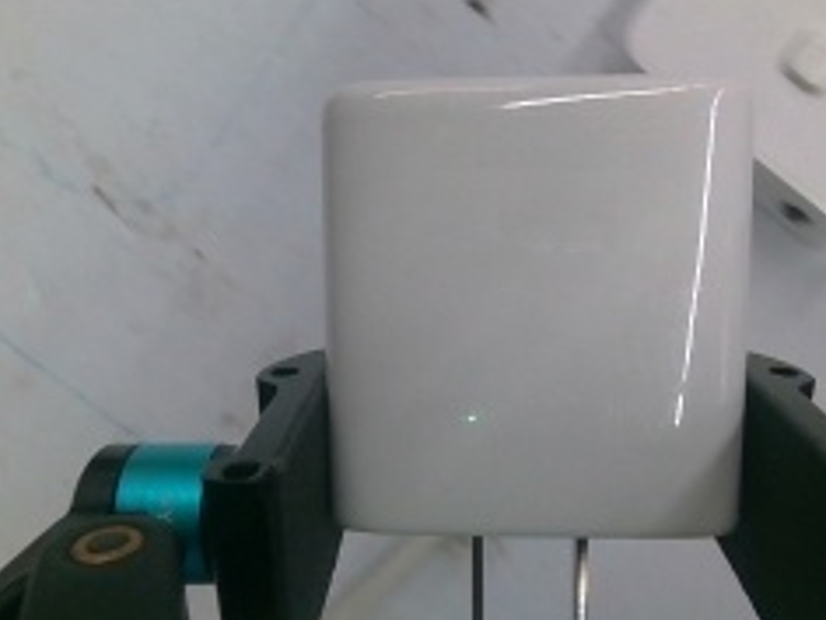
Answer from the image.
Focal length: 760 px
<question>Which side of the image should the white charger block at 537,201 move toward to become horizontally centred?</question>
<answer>Left</answer>
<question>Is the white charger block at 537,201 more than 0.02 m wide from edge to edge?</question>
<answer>Yes</answer>
